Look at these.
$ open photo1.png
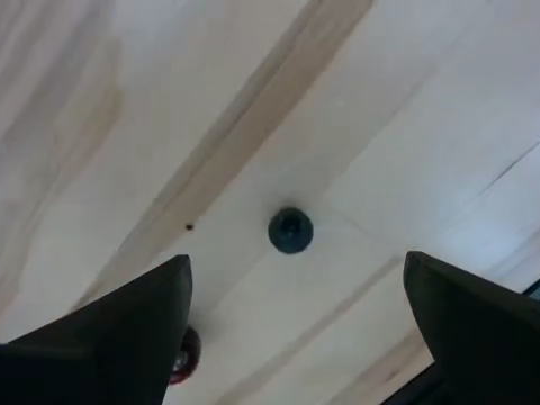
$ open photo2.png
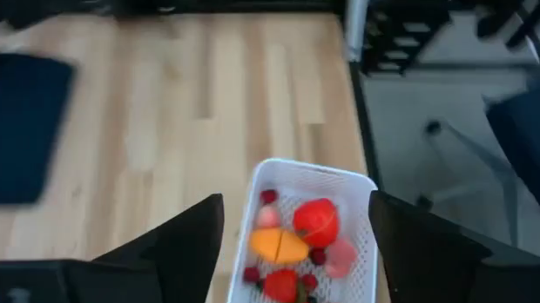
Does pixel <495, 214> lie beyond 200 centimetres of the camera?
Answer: nope
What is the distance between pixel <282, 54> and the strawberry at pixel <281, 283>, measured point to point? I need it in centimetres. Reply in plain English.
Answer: That's roughly 35.8 centimetres.
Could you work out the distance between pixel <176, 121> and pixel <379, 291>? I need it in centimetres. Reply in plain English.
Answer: That's roughly 36.8 centimetres.
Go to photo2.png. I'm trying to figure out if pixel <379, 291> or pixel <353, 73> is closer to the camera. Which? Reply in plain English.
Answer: Closer: pixel <379, 291>
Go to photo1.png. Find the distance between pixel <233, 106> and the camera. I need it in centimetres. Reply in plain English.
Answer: Maybe 11.1 centimetres.
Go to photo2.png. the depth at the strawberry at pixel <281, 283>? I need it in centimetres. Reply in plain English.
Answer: It's roughly 33.2 centimetres from the lens.
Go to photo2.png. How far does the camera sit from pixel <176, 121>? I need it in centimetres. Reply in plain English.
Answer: The camera is 43.3 centimetres from pixel <176, 121>.
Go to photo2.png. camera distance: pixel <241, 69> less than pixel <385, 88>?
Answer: yep
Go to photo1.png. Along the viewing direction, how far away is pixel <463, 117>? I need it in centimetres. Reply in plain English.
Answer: Close to 11.9 centimetres.
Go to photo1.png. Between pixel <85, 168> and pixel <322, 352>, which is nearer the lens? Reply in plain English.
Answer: Pixel <85, 168> is closer.
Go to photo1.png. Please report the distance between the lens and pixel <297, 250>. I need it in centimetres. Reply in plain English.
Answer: It's 12.5 centimetres away.
